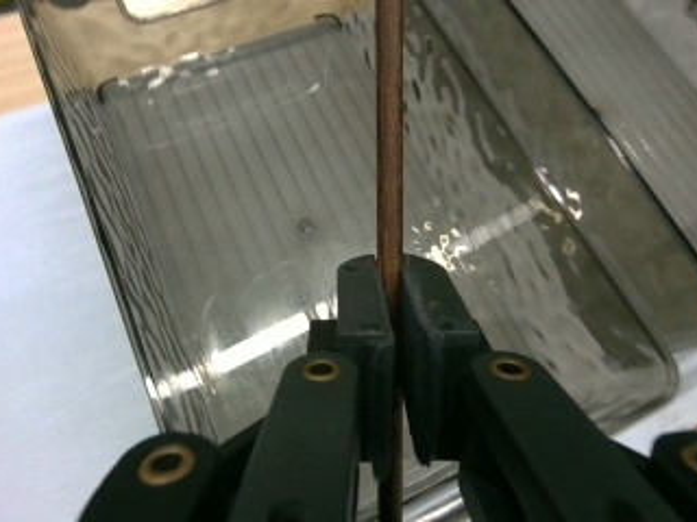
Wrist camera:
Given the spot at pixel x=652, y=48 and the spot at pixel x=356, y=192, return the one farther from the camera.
the spot at pixel x=652, y=48

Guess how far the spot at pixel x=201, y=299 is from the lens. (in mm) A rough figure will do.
224 mm

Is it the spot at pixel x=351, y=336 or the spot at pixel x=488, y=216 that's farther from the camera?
the spot at pixel x=488, y=216

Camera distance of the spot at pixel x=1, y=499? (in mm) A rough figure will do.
191 mm

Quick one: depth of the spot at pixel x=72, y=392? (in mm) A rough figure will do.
207 mm

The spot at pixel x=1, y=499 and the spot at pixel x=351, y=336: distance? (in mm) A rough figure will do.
201 mm

